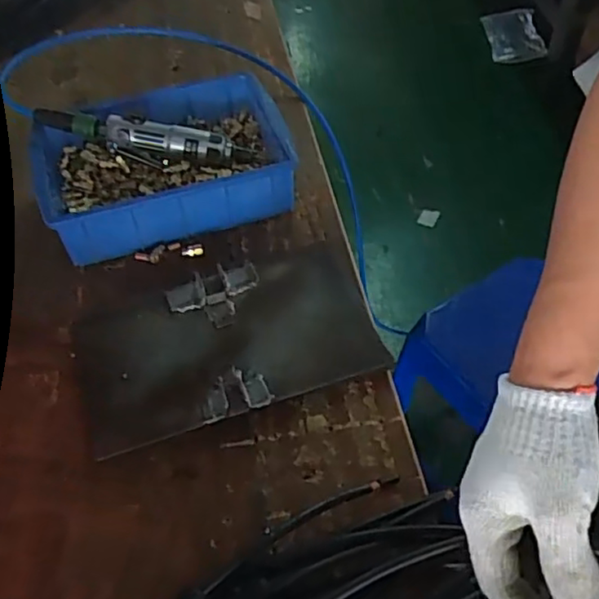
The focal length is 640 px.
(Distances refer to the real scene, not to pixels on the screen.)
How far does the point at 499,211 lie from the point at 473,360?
0.925 metres

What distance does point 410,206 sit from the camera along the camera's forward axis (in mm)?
1824

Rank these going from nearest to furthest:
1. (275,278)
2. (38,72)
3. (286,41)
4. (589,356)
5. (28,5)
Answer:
(589,356) → (275,278) → (38,72) → (28,5) → (286,41)

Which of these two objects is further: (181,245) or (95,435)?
(181,245)

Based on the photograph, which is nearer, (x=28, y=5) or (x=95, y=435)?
(x=95, y=435)

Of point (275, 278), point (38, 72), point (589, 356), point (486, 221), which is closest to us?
point (589, 356)

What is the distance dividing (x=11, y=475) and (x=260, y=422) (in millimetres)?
235

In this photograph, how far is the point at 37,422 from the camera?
61.7 centimetres

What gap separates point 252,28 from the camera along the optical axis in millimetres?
1041

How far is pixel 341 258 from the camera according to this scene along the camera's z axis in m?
0.739

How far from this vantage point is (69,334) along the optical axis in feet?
2.230

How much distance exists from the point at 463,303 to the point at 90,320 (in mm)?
630

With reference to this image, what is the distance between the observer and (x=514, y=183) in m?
1.826

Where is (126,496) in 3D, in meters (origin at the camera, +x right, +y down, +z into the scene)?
(-0.153, 0.175, 0.564)

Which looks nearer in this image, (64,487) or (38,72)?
(64,487)

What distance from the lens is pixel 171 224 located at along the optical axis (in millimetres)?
720

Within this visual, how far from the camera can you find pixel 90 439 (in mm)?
587

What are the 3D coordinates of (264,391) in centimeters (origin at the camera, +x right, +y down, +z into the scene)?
(-3.4, 8.8, 61.2)

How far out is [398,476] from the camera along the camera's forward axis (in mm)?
574

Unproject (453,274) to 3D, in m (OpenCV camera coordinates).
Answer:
(0.417, -0.067, 1.722)

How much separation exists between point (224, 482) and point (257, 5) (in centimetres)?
82.1

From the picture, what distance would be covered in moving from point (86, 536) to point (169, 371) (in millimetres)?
167
